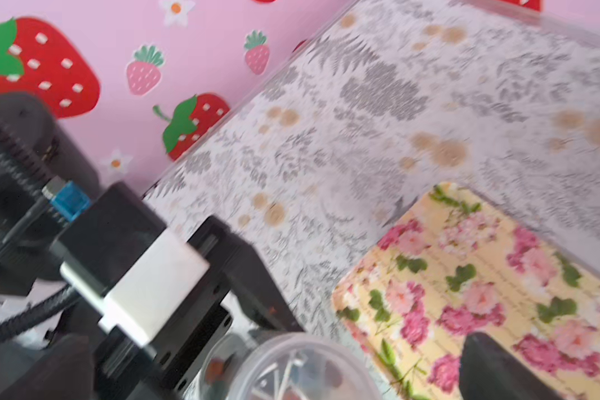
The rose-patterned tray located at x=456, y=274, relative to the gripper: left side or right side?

Right.

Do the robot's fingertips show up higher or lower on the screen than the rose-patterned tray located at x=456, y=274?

Lower.

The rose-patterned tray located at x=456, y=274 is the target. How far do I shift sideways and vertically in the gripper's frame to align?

Right 8.2 in; down 9.0 in.

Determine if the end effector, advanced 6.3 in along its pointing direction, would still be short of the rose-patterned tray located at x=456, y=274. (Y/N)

Y.

